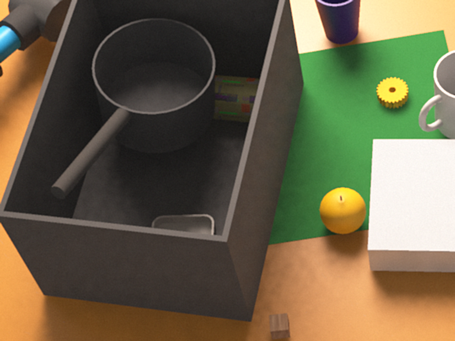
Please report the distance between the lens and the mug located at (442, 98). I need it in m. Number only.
1.72

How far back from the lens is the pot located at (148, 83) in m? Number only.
1.82

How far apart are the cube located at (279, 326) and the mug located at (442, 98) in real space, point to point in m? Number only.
0.39

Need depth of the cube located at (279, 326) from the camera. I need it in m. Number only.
1.65

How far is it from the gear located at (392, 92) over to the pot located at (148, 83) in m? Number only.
0.36

